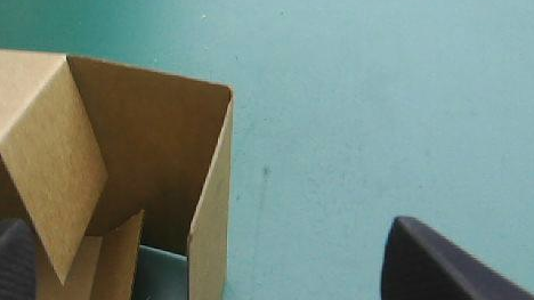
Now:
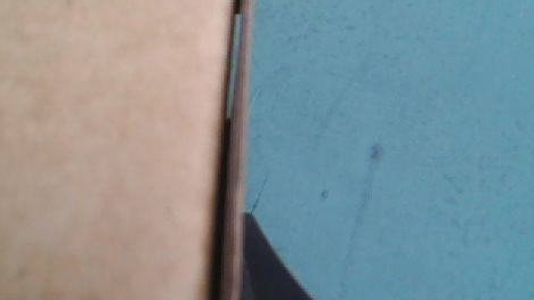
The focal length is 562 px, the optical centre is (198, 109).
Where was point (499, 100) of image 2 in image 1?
[334, 135]
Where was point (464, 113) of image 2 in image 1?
[315, 144]
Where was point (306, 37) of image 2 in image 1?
hidden
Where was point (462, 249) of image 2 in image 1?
[325, 217]
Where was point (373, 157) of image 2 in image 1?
[265, 174]
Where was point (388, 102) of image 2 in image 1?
[269, 143]
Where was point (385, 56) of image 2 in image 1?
[264, 119]
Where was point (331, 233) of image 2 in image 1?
[244, 218]
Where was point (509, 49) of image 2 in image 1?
[336, 108]
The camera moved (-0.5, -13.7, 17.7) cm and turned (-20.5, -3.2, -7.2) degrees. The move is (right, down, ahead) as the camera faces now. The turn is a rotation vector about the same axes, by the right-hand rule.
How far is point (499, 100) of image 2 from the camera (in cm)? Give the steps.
Same point in image 1: (334, 135)
Lens distortion: small
Without the rotation = (334, 135) rotated by (20.5, 3.2, 7.2) degrees = (383, -52)
Disparity in y = -52 - 100 = -152 px
Pixels from centre = -52 - 109 = -161 px
Depth = (focal length * move down - pixels from centre * move ahead) / disparity = (562 * (-13.7) - (-161) * 17.7) / (-152) = (-7699.4 - (-2849.7)) / (-152) = -4849.7 / (-152) = 31.9 cm
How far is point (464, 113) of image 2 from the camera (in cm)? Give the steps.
Same point in image 1: (315, 144)
Lens distortion: small
Without the rotation = (315, 144) rotated by (20.5, 3.2, 7.2) degrees = (361, -45)
Disparity in y = -45 - 113 = -158 px
Pixels from centre = -45 - 109 = -154 px
Depth = (focal length * move down - pixels from centre * move ahead) / disparity = (562 * (-13.7) - (-154) * 17.7) / (-158) = (-7699.4 - (-2725.8)) / (-158) = -4973.6 / (-158) = 31.5 cm
